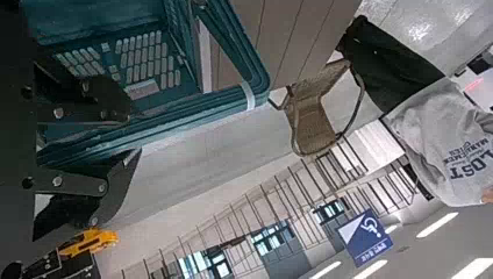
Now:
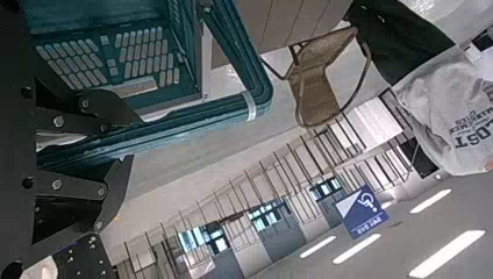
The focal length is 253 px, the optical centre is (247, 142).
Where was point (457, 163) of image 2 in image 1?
[453, 194]
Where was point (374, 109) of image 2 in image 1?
[375, 131]
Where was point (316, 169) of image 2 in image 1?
[318, 192]
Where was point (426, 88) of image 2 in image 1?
[418, 118]
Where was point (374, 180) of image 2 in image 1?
[378, 203]
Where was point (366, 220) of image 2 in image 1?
[371, 246]
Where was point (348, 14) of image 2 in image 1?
[341, 44]
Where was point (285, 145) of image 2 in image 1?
[286, 169]
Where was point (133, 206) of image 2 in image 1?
[132, 232]
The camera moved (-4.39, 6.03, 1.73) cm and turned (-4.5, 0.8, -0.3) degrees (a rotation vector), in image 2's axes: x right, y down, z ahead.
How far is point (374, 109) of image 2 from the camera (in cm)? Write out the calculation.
In image 1: (375, 131)
Lens distortion: small
With the camera's turn undone = (375, 131) rotated by (4.5, -0.8, 0.3) degrees = (372, 112)
Parallax in y = 112 − 109 = 3 px, too small to triangulate
Depth ≈ 494.4 cm
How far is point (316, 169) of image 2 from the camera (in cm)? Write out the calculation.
In image 1: (318, 192)
Lens distortion: small
With the camera's turn undone = (318, 192) rotated by (4.5, -0.8, 0.3) degrees = (313, 172)
Parallax in x = 313 − 316 = -3 px, too small to triangulate
Depth ≈ 475.9 cm
